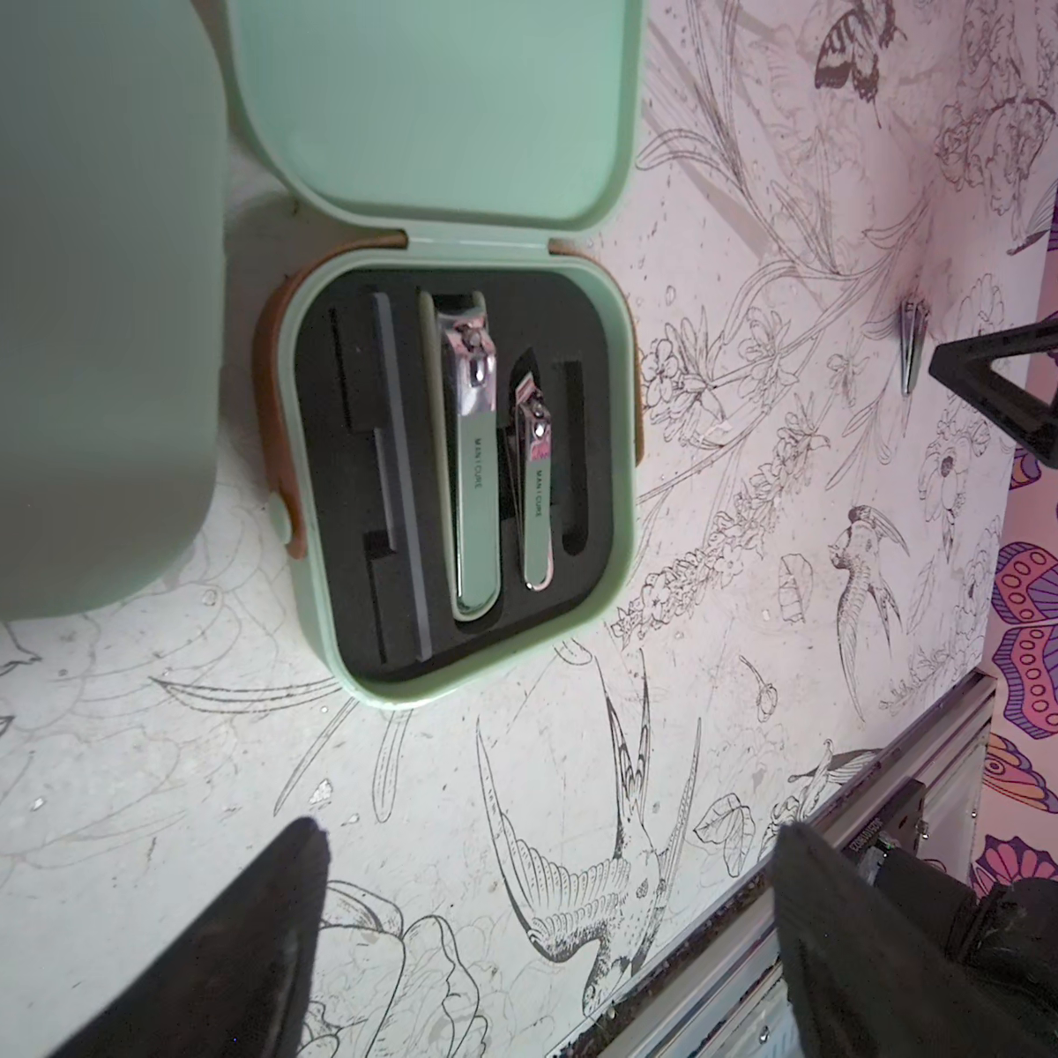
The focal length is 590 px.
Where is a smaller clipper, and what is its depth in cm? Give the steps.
Pixel: (533, 428)
Edges: (532, 590), (533, 374)
Size in pixels = √((533 − 532)² + (590 − 374)²) = 216 px
Actual size ≈ 6.1 cm
Depth = focal length × actual size / size in pixels = 590 × 6.1 / 216 = 16.7 cm
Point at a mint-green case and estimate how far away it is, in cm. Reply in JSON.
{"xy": [445, 122], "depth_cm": 14.2}
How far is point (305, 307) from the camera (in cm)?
12.5
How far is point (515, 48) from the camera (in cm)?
15.1
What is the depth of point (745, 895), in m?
0.341
